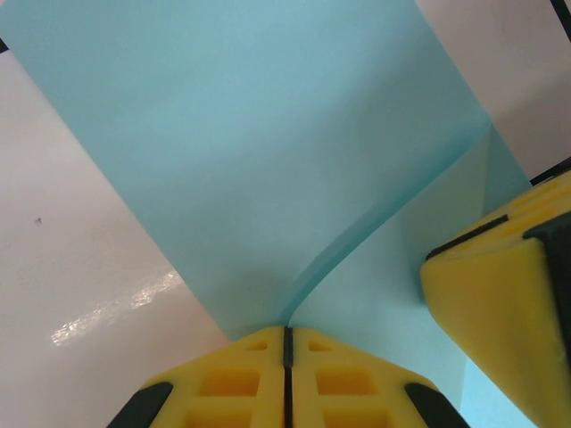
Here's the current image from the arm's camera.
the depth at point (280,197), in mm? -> The estimated depth of point (280,197) from the camera is 95 millimeters.
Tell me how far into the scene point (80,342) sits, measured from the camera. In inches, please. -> From the lens, point (80,342) is about 3.6 inches away.
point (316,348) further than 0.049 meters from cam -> Yes.
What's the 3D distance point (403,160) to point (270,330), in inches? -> The segment joining point (403,160) and point (270,330) has a length of 2.3 inches.
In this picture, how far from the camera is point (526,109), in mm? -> From the lens, point (526,109) is about 101 millimeters away.
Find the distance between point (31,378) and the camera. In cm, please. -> Point (31,378) lies at roughly 9.0 centimeters from the camera.
